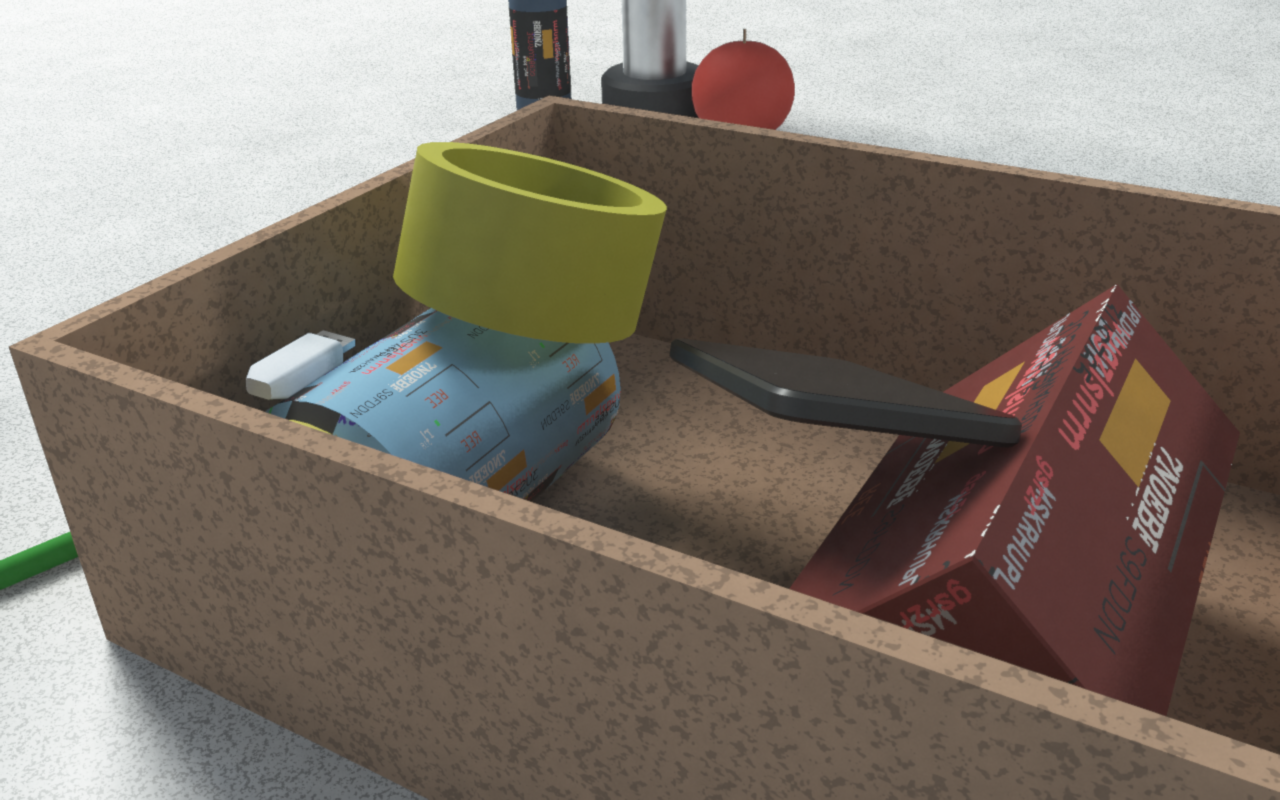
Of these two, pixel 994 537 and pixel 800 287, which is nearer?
pixel 994 537

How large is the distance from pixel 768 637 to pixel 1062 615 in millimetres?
81

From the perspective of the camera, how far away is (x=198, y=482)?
34.3cm

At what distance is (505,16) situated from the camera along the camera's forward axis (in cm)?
126.6

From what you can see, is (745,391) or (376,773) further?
(376,773)

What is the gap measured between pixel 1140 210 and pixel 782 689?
11.49 inches

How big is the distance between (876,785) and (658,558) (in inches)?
2.70

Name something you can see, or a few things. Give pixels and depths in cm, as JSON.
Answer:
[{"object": "plug", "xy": [297, 365], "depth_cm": 40.4}]

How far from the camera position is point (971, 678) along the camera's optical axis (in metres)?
0.232

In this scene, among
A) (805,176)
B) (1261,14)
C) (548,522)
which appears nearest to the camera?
(548,522)

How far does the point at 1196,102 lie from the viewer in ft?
3.119

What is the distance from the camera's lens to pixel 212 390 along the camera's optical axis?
1.402 feet

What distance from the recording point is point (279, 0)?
1.360 meters

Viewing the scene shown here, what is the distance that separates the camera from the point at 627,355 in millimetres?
595

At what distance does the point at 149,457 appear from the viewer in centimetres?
35.0

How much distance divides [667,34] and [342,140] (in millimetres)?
265

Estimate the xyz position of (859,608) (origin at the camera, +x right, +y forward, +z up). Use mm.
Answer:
(56, 300, -53)

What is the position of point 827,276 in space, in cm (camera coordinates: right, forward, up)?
(8.6, 54.1, 5.7)
